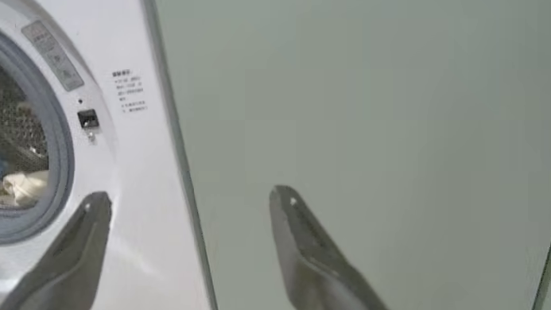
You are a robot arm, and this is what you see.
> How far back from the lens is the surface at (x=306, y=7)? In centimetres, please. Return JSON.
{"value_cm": 38.4}
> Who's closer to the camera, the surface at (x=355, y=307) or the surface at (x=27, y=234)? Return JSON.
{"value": "surface at (x=355, y=307)"}
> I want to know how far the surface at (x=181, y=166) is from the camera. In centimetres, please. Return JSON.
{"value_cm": 45.1}
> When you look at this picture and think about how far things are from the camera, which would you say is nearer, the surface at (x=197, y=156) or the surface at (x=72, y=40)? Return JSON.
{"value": "surface at (x=72, y=40)"}
